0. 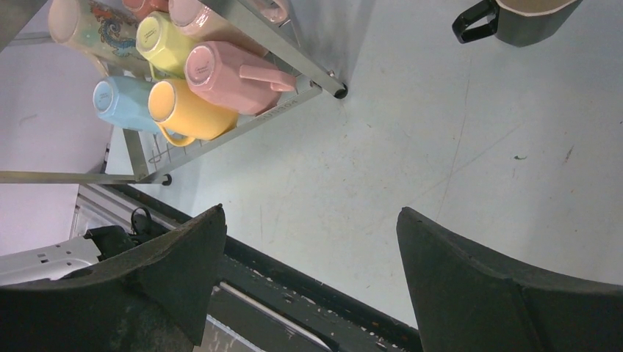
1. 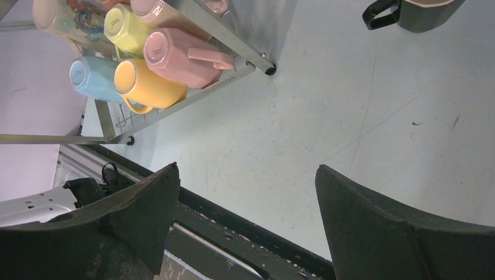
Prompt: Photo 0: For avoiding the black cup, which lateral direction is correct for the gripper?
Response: Left

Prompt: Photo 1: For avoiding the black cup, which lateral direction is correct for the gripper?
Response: Left

